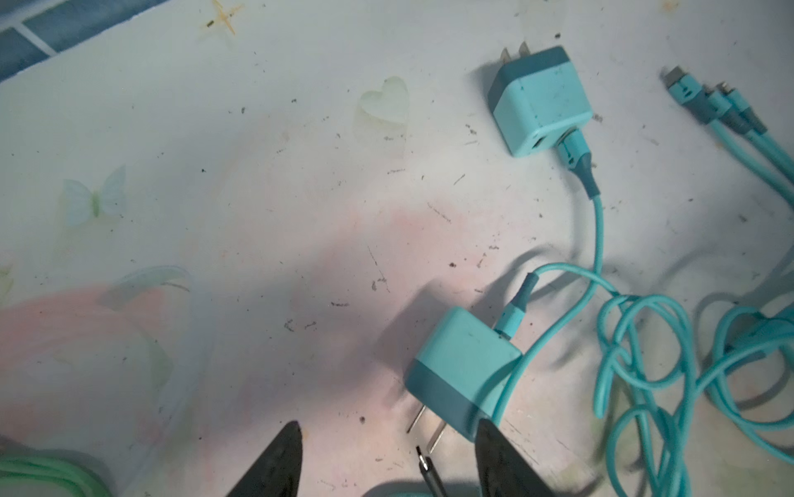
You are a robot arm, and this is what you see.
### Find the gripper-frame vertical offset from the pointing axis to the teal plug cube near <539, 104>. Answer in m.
0.096 m up.

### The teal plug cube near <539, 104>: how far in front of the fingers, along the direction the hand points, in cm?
Roughly 11.5 cm.

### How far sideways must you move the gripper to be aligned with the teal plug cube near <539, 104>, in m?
0.087 m right.

